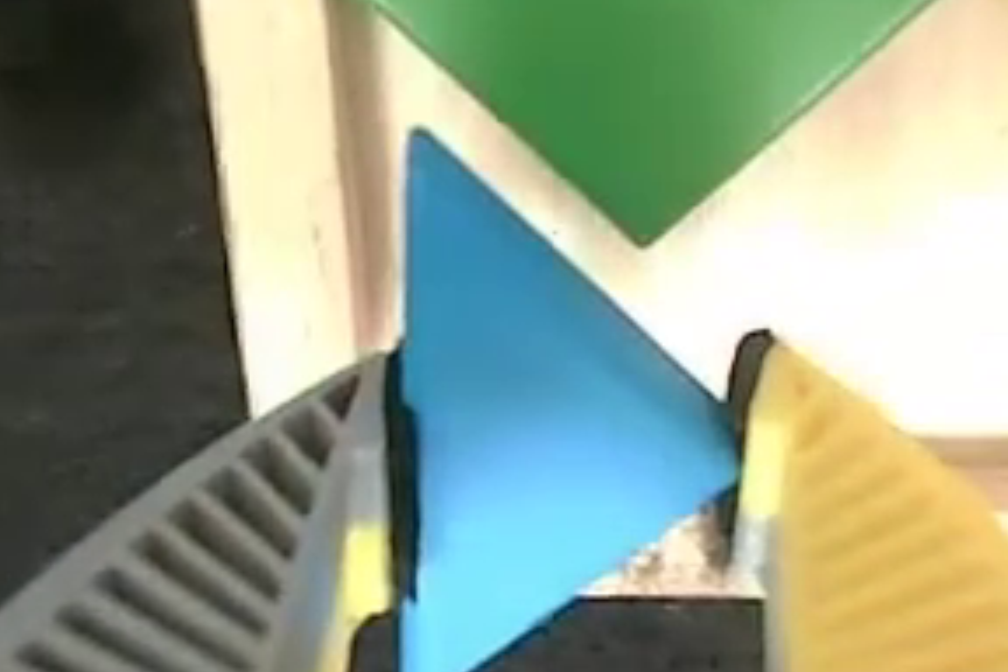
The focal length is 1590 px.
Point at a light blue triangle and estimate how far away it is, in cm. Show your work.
Pixel: (565, 439)
Endpoints: (414, 421), (722, 421)
Apparent span = 722 - 414 = 308 px
Real span ≈ 2.3 cm
Depth = focal length · real span / apparent span = 1590 · 2.3 / 308 = 11.9 cm
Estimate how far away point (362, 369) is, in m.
0.119
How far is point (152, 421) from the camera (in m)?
0.149
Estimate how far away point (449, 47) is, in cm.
12.9
